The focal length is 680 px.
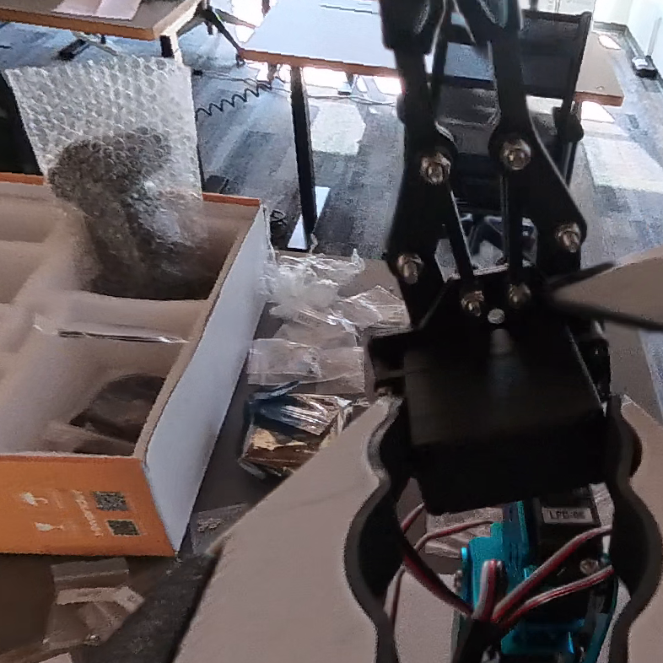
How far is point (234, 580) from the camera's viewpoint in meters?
0.09

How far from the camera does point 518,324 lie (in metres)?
0.15

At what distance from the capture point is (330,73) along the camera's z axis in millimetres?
4644

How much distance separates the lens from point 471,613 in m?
0.18

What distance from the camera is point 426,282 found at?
6.08 inches

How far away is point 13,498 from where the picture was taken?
43.4cm

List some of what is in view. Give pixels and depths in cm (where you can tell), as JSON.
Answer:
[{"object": "black servo block", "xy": [503, 428], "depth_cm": 12.8}, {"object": "blue bracket assembly", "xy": [520, 639]}]

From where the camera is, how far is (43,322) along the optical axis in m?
0.51
